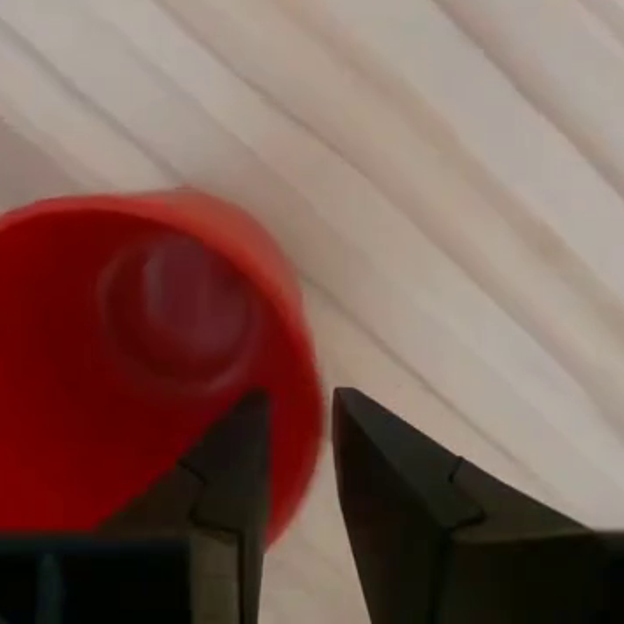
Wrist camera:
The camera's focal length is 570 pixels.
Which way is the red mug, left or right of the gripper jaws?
left
